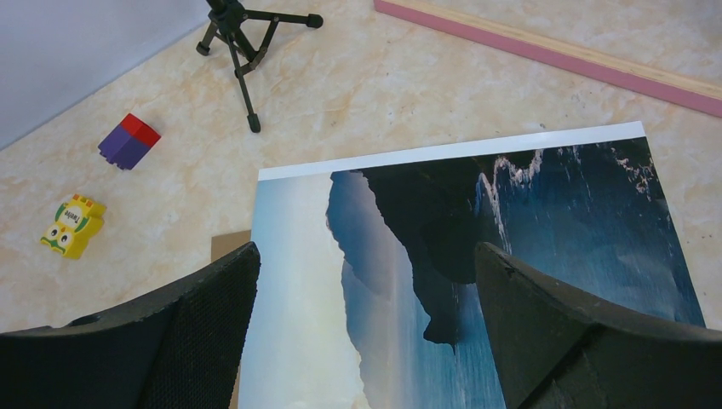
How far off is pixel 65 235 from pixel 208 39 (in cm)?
29.2

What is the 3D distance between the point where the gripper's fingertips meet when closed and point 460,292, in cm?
21.1

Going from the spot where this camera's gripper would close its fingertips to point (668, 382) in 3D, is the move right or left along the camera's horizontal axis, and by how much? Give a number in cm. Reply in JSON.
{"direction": "right", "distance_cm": 4.6}

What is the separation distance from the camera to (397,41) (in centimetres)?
44.5

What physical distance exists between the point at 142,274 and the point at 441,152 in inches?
14.06

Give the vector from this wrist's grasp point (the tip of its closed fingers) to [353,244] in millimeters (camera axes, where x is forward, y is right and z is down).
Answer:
(220, -13, 20)

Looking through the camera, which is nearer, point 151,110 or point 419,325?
point 419,325

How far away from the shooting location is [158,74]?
51.1 centimetres

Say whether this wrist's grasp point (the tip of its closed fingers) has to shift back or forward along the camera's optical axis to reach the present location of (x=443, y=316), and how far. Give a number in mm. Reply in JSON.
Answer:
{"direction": "forward", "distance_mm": 180}

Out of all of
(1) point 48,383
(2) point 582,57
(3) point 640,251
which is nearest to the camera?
(1) point 48,383

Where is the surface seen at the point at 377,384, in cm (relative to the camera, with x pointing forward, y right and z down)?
(32.2, 0.9, 15.8)

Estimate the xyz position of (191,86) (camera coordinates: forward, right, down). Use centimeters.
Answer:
(49.0, -23.6, -15.8)

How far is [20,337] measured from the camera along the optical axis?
46 millimetres

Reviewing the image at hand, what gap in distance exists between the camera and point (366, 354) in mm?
332

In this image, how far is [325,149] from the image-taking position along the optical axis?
41.5 cm

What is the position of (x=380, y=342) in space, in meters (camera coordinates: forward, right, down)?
(0.333, 0.012, 0.125)

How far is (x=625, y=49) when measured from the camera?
38.1cm

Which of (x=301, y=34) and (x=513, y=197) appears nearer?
(x=513, y=197)

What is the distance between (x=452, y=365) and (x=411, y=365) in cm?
3.5

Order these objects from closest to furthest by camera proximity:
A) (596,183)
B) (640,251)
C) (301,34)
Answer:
(640,251), (596,183), (301,34)

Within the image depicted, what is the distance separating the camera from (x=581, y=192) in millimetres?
339

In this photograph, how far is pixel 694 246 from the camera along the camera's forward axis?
308 mm

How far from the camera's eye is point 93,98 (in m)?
0.523

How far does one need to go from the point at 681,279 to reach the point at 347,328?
28.6 centimetres

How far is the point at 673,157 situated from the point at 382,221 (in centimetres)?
27.6

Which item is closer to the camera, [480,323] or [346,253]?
[480,323]

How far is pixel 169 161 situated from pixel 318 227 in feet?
0.734
